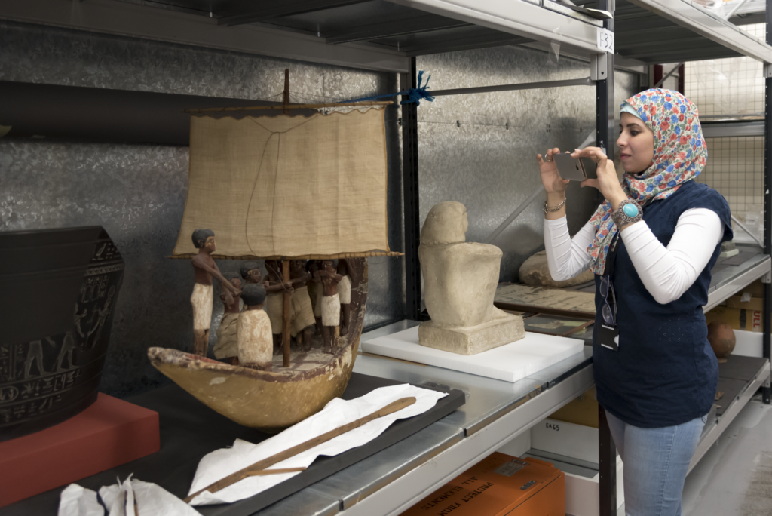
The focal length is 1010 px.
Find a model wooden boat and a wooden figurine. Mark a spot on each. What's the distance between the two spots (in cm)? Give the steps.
Model wooden boat: at (284, 223), depth ~ 242.7 cm
Wooden figurine: at (206, 288), depth ~ 207.9 cm
Difference across the image ~ 19.3 cm
Depth difference = 242.7 - 207.9 = 34.8 cm
Straight-line distance = sqrt(difference across the image**2 + depth difference**2) = sqrt(19.3**2 + 34.8**2) = 39.8 cm
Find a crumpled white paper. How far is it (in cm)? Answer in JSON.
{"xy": [300, 434], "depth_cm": 210.4}
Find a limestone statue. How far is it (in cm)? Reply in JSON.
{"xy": [461, 287], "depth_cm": 287.6}
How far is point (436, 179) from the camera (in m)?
3.791
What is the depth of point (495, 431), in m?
2.429
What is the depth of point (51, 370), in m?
2.043
